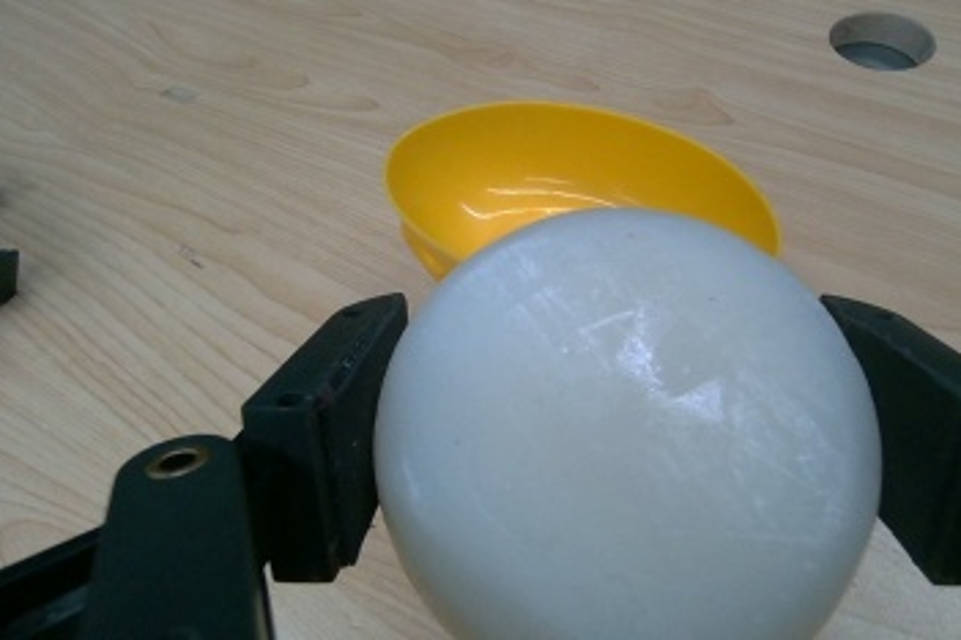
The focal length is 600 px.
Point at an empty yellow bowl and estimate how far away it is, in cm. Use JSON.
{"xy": [529, 168], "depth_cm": 21.7}
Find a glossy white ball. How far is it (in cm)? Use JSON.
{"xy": [625, 436], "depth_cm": 6.6}
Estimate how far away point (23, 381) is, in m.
0.227
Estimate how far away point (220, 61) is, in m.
0.336
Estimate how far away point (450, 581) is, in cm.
6.6
